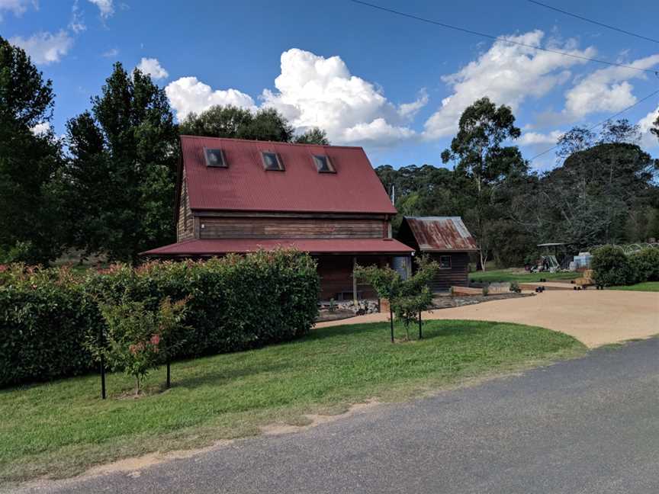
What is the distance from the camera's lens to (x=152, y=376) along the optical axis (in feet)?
27.6

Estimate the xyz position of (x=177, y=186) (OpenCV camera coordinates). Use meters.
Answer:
(-8.58, -3.42, 26.12)

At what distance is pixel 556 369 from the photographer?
7.69 meters

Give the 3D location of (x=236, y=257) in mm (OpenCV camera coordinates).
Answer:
(-2288, 252, 11344)

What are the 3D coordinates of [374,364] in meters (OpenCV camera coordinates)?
(0.80, 2.11, 8.31)

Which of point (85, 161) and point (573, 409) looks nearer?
point (573, 409)

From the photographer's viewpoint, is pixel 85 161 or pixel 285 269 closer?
pixel 285 269

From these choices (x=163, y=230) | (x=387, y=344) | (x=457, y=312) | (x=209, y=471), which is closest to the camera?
(x=209, y=471)

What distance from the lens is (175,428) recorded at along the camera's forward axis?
529cm

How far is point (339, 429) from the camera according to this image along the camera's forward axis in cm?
506

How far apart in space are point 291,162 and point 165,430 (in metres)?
21.7

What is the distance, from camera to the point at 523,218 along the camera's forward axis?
4747 cm

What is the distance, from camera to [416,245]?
88.4 feet

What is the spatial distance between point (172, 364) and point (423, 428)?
20.4 feet

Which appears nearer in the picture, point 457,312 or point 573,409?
point 573,409

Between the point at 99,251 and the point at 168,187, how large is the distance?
20.5 ft

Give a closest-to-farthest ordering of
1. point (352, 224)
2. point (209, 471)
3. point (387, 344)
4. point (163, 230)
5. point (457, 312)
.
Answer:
point (209, 471) → point (387, 344) → point (457, 312) → point (352, 224) → point (163, 230)

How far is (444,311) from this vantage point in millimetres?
16594

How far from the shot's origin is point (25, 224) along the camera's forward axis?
2484cm

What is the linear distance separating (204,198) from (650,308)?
18.1 meters

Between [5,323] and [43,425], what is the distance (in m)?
3.22

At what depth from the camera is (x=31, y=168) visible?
85.4 feet

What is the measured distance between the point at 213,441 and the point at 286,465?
1.07 m
